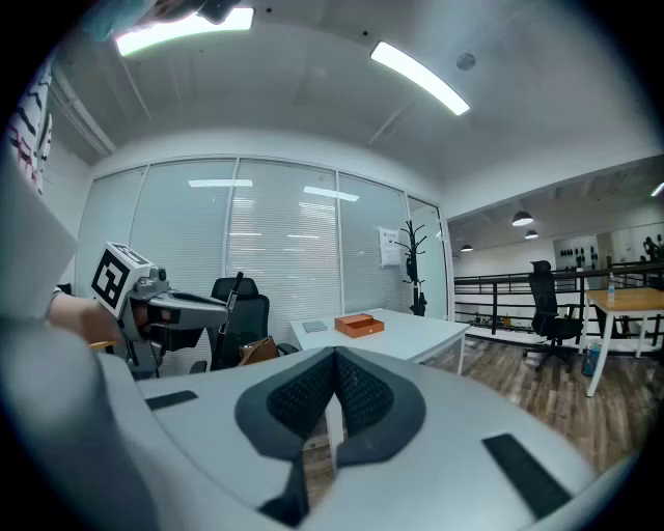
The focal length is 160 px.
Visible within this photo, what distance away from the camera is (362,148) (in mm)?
1904

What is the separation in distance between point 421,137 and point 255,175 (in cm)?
292.6

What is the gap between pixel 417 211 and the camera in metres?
2.28

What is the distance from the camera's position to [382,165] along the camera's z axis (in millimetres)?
2003

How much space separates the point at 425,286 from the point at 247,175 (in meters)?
2.74

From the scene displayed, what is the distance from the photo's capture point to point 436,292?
2.27 metres

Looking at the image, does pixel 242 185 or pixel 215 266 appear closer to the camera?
pixel 215 266

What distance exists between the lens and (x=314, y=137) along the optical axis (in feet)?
5.41

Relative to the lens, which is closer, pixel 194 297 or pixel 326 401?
pixel 326 401

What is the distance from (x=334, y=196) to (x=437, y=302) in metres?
2.27

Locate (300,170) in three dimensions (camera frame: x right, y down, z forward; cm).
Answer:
(-35.2, -108.2, 154.9)

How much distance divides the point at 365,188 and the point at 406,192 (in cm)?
74.3

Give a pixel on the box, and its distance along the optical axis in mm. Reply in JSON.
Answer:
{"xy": [358, 324], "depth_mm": 1017}

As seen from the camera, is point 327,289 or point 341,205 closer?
point 327,289

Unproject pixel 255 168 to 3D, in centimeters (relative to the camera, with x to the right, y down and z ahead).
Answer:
(-79.3, -103.7, 136.9)

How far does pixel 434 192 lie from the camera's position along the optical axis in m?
2.43

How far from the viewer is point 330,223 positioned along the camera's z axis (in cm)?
161.3

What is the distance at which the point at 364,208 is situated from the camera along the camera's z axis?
1.80 meters
